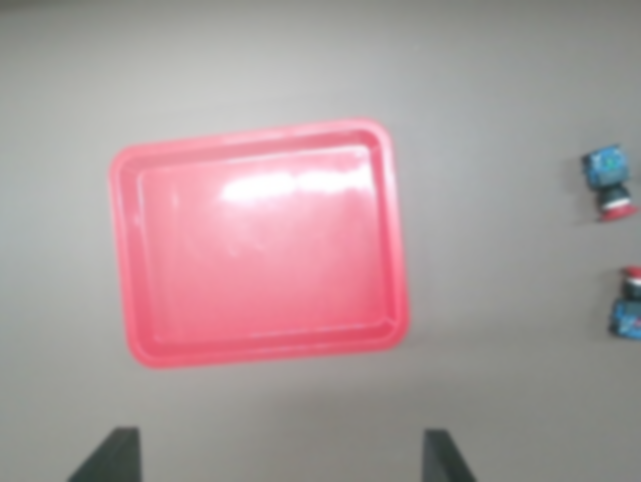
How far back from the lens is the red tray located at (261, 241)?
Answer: 57.8cm
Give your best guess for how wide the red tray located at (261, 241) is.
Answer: 33.2cm
